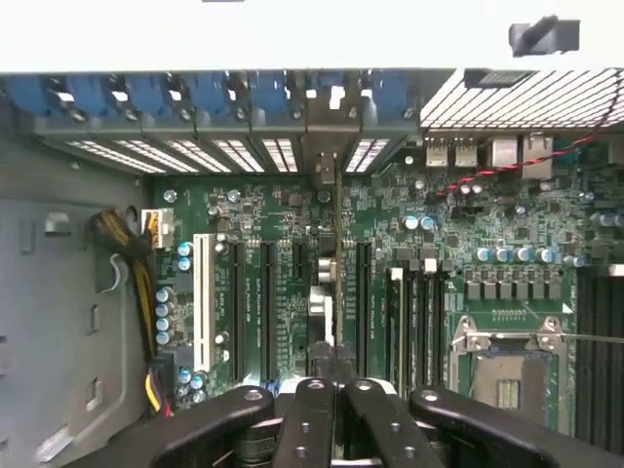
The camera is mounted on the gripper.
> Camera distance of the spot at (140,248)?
19.5 cm
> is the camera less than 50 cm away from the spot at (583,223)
Yes
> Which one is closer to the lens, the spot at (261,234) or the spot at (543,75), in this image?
The spot at (543,75)
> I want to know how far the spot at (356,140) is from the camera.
15.8 cm
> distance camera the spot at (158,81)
12.7 cm
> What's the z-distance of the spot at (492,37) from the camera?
9.9 cm
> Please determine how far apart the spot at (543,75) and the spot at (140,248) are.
19.1 cm
